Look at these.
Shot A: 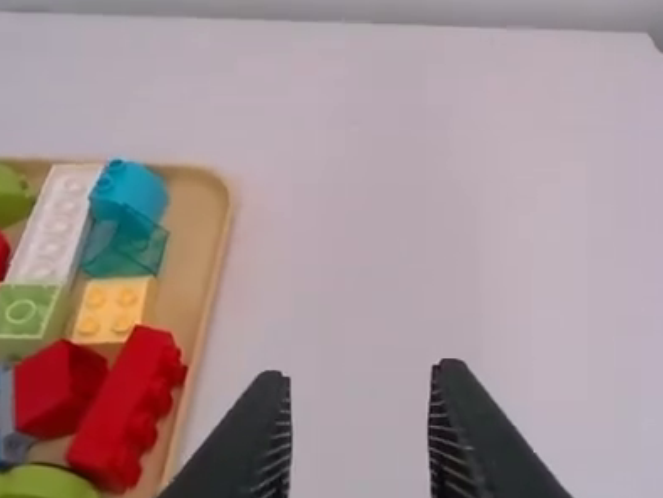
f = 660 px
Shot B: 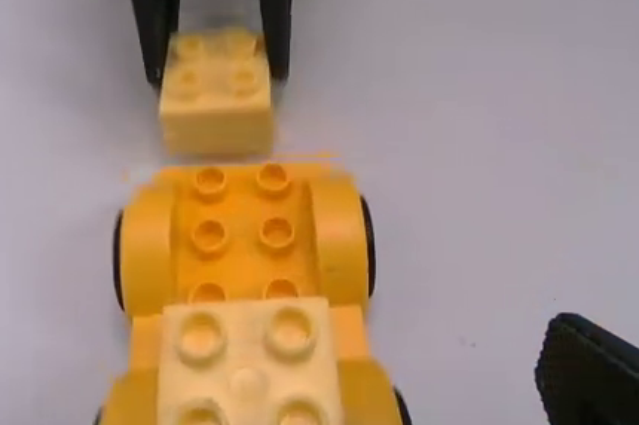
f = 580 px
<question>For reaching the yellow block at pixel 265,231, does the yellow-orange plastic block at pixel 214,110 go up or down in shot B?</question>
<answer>down</answer>
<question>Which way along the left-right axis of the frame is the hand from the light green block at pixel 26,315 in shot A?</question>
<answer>right</answer>
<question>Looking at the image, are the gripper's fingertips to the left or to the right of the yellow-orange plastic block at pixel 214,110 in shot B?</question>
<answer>right</answer>
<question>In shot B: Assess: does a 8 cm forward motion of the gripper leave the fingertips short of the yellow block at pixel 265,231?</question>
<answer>No.</answer>
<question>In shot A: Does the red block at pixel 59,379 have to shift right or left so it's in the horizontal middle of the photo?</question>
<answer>right</answer>
